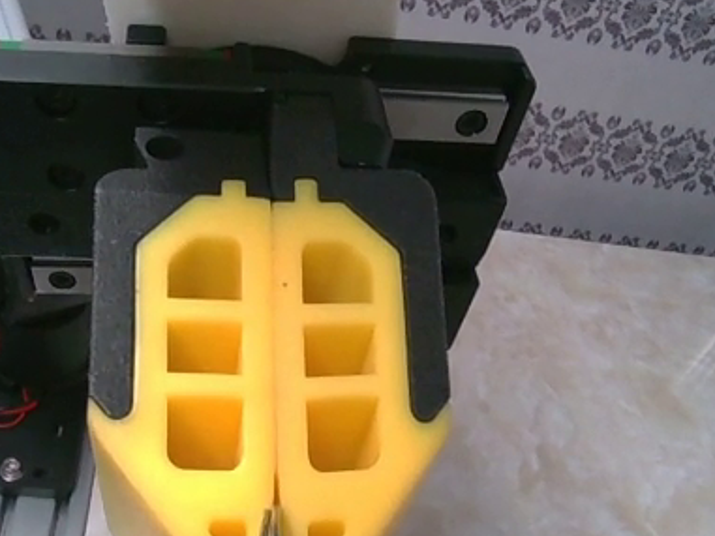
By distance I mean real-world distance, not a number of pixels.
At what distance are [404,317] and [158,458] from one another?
0.04m

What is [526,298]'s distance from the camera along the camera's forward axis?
2.224 ft

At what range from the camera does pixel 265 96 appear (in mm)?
123

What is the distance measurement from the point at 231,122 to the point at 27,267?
0.06 m

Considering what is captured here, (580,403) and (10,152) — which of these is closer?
(10,152)

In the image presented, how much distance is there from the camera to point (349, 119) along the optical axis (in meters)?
0.12

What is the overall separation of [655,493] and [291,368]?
0.50m

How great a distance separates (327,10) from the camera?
0.443ft

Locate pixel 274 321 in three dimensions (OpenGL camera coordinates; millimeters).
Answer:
(-12, -8, -104)

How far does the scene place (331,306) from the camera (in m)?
0.11

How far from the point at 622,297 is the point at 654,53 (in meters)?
0.23

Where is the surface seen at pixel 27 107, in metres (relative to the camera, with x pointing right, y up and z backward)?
(-0.053, 0.026, -0.116)

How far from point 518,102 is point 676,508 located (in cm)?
46.5

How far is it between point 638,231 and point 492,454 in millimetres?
456

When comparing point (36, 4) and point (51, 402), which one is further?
point (36, 4)

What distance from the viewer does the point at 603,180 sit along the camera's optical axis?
0.83m

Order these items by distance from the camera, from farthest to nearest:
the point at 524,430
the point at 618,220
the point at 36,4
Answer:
1. the point at 618,220
2. the point at 36,4
3. the point at 524,430

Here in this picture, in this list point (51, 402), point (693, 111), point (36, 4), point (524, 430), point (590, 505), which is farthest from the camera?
point (693, 111)

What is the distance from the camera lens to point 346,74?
0.469ft

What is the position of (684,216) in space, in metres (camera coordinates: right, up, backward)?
(0.359, 0.054, -0.876)

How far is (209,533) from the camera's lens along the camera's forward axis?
90mm

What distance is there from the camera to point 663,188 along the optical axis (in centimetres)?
84.9
